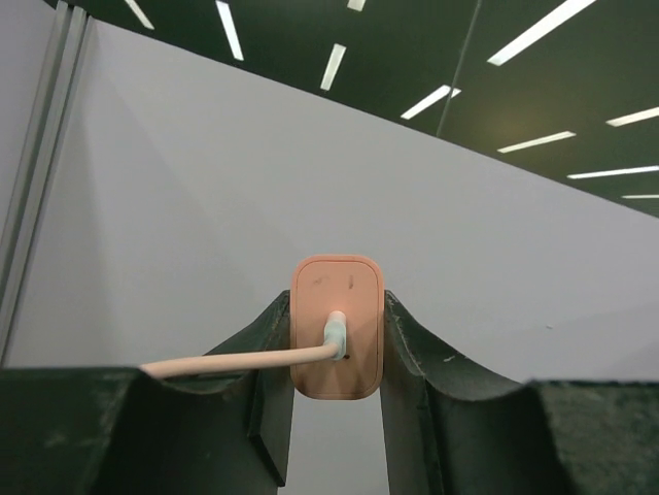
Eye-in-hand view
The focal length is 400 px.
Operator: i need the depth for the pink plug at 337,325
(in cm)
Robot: I'd estimate 11.5 centimeters.
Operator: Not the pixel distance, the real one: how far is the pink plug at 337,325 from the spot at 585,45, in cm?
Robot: About 118.3 centimeters.
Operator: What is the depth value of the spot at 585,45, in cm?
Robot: Roughly 98.0 centimeters from the viewpoint.
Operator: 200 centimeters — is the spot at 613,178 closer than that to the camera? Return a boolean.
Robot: True
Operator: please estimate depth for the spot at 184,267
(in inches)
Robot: Roughly 22.7 inches from the viewpoint.
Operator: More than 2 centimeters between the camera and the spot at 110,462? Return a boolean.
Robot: True
